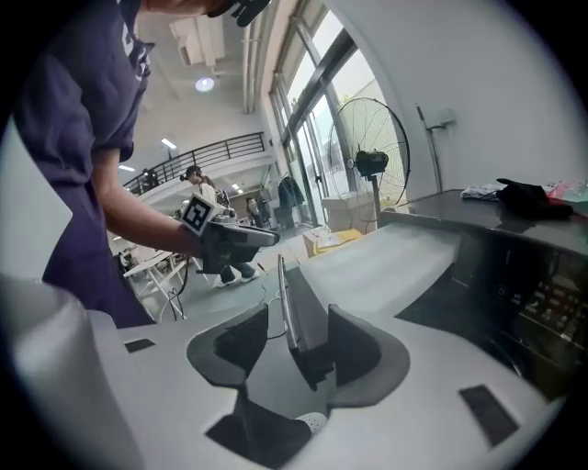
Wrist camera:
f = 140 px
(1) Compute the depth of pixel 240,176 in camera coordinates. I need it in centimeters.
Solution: 491.8 centimeters.
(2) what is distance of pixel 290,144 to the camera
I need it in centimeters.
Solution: 331.7 centimeters.
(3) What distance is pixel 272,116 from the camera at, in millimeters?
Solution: 3334 millimeters.
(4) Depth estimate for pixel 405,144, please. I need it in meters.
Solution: 0.678 meters.
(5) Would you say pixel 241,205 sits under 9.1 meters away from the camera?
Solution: Yes.
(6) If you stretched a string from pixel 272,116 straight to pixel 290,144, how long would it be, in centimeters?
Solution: 125.7 centimeters.
